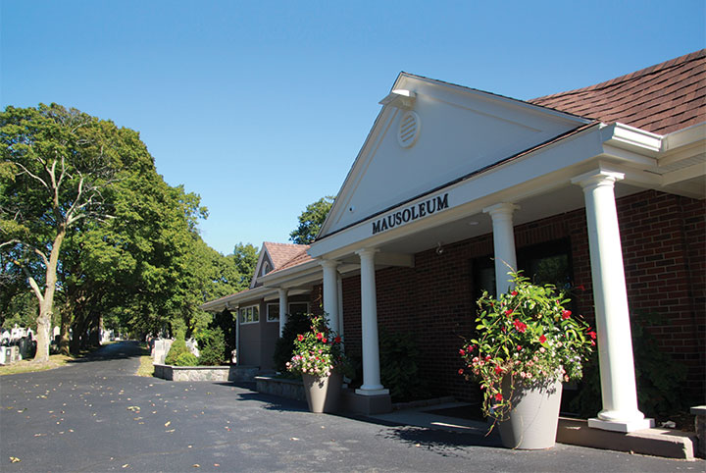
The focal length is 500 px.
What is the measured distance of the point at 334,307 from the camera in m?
10.4

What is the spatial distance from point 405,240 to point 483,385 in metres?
4.28

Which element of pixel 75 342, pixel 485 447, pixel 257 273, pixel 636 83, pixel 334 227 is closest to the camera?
pixel 485 447

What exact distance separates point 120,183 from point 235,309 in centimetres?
1127

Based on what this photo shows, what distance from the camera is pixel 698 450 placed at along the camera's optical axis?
456cm

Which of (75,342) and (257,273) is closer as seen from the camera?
(257,273)

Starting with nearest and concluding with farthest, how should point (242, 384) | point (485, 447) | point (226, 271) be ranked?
point (485, 447), point (242, 384), point (226, 271)

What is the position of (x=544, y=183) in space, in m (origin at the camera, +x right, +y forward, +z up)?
(2.31, 6.04, 0.63)

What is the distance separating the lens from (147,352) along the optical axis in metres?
40.3

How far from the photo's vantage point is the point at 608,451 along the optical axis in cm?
498

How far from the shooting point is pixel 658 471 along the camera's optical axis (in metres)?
4.23

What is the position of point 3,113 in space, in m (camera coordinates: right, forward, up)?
(-18.67, 26.83, 6.57)

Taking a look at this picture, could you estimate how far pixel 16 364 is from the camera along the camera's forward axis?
981 inches

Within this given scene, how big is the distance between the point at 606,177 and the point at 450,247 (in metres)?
4.83

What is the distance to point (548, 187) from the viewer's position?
6012mm

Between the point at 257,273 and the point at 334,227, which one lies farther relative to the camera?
the point at 257,273

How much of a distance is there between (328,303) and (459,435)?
4.55 meters

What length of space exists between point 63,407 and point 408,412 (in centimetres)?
768

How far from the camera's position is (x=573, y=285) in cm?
769

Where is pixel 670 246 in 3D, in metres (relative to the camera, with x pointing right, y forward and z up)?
(3.96, 6.27, -0.13)

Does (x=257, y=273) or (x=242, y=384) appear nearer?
(x=242, y=384)

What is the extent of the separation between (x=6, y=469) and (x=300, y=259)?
946 centimetres

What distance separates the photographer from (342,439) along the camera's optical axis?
21.8ft
